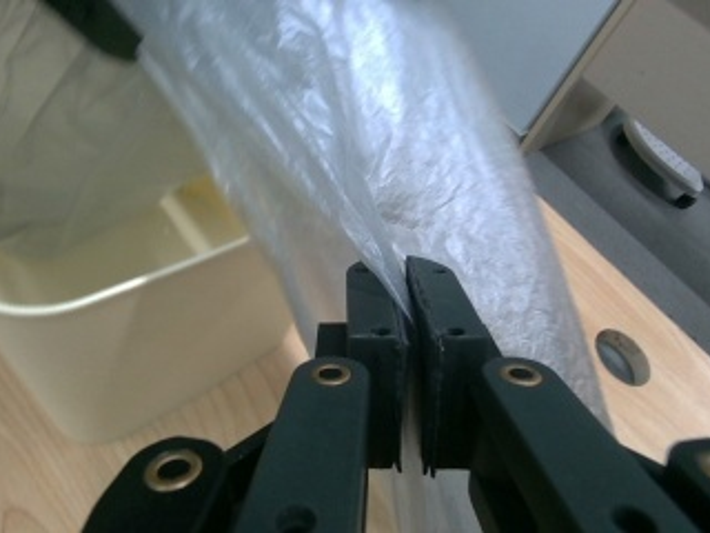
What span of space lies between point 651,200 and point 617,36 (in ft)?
2.155

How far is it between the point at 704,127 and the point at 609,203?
1.374 feet

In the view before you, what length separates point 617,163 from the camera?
1783 mm

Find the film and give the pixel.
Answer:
[384,143]

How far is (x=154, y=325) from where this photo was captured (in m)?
0.165

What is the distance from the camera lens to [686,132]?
1250 mm

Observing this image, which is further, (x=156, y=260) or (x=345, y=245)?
(x=156, y=260)

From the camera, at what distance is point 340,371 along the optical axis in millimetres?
68

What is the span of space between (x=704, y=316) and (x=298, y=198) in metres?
1.669

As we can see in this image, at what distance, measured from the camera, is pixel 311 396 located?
62 mm

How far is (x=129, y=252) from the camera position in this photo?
306 millimetres

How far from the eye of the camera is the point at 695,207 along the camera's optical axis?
5.772 feet

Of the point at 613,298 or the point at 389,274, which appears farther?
the point at 613,298

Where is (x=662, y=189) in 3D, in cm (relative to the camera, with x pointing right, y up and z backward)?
(112.7, 28.1, -176.1)

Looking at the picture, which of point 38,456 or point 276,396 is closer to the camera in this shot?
point 38,456

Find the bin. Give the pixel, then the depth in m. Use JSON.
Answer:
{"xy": [107, 343], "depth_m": 0.154}

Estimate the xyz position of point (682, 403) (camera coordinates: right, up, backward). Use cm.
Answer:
(25.5, -10.6, -37.4)

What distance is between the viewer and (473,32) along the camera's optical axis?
1.552 metres

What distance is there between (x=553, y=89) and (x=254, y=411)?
1.468 m
